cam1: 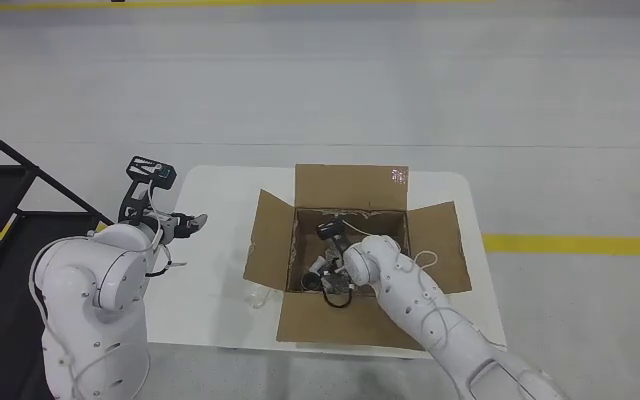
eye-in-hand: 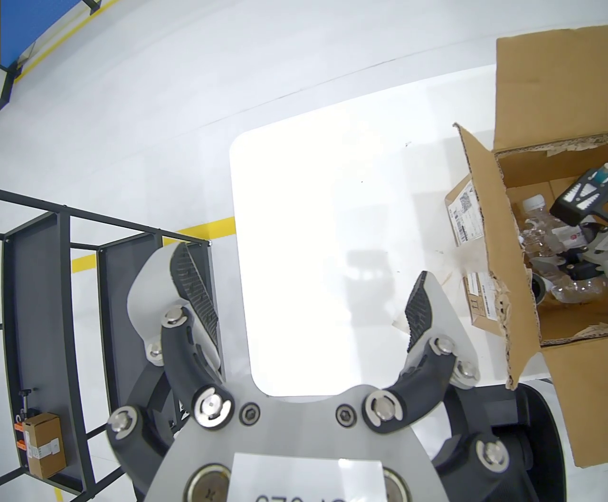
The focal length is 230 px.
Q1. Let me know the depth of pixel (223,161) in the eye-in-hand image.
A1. about 127.9 cm

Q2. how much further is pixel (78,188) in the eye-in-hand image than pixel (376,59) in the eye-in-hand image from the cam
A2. about 47.3 cm

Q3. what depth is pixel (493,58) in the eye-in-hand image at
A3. about 97.5 cm

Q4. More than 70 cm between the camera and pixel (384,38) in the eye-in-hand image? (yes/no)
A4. yes

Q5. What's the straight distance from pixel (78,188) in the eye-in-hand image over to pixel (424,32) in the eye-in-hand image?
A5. about 242.4 cm

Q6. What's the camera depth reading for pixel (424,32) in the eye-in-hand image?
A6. about 107.5 cm

